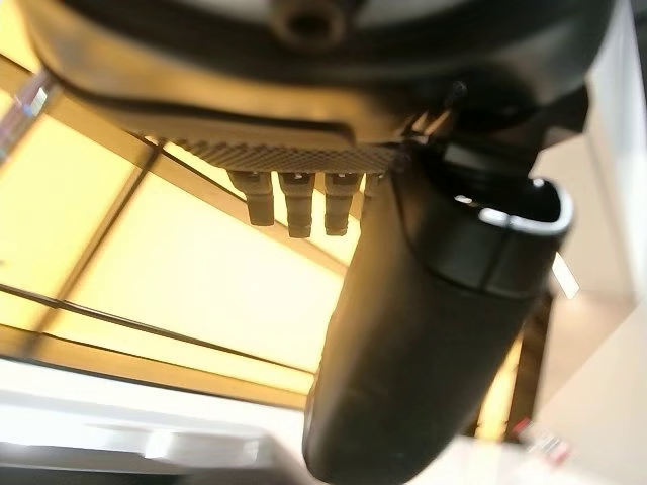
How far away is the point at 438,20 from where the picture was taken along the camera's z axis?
4.2 centimetres

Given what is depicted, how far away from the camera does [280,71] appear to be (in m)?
0.047

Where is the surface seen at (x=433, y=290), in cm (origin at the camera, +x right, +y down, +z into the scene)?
(1.7, 0.6, 5.6)

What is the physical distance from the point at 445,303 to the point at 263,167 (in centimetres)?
5.7

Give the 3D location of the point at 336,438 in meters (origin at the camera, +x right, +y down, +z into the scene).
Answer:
(-0.001, 0.050, 0.084)

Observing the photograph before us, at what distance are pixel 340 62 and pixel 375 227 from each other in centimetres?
3.0

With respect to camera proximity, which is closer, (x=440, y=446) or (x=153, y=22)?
(x=153, y=22)

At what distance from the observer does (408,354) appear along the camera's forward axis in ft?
0.207

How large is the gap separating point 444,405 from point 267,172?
7.6cm

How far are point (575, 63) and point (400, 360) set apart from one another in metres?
0.058

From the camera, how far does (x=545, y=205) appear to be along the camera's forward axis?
0.182 ft

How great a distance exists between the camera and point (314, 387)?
0.097 meters

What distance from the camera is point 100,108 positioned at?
0.180 ft

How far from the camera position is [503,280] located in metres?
0.053

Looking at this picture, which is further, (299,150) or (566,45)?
(299,150)

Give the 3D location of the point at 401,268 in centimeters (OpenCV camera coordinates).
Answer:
(1.2, 0.3, 5.8)

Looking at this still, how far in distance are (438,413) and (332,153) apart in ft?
0.211

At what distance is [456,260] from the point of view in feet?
0.171

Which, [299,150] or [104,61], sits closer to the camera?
[104,61]

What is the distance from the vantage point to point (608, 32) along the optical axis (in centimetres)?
4.4

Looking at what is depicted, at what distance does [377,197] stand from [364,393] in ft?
0.148
